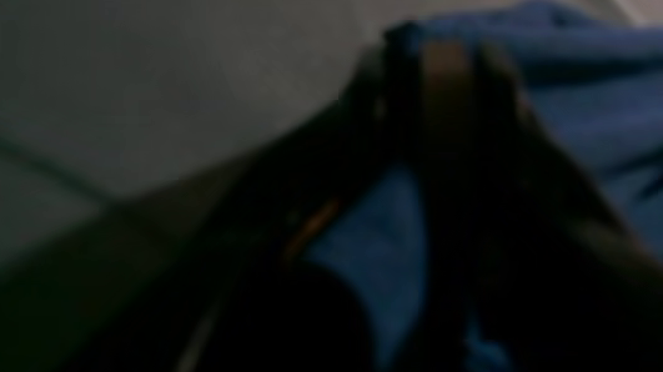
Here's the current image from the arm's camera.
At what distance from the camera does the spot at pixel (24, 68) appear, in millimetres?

Approximately 130 millimetres.

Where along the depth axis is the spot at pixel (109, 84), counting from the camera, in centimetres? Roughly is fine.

About 14 centimetres.

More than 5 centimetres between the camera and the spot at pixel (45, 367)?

yes

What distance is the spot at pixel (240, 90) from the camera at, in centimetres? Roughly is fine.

Depth: 15 centimetres.

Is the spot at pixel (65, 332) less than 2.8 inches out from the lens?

no

